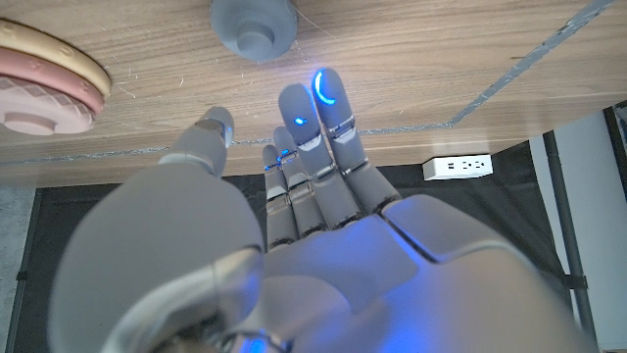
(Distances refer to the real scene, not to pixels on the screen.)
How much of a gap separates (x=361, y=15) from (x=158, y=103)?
0.822 feet

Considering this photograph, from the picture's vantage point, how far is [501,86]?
0.266 metres

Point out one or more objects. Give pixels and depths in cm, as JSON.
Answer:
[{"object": "white power strip", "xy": [460, 164], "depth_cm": 54.8}, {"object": "grey disk", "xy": [253, 24], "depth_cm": 14.5}]

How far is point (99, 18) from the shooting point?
0.160m

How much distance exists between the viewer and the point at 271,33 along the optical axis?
0.152 meters

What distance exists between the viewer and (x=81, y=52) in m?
0.189

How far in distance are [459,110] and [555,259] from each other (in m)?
0.467

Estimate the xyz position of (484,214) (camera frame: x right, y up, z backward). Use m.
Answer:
(0.457, -0.078, -0.570)

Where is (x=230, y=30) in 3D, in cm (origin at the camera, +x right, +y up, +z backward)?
(-5.4, 9.6, -15.2)

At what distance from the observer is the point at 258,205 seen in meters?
0.659

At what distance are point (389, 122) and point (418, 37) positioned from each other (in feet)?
0.546

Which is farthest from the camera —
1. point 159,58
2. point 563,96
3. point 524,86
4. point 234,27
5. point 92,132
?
point 92,132

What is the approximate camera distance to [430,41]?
19.3 centimetres

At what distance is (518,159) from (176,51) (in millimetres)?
734

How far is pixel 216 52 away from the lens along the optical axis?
7.70 inches

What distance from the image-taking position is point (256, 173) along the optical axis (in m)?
0.645

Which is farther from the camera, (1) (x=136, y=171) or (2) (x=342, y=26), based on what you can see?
(1) (x=136, y=171)

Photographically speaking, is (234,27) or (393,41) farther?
(393,41)
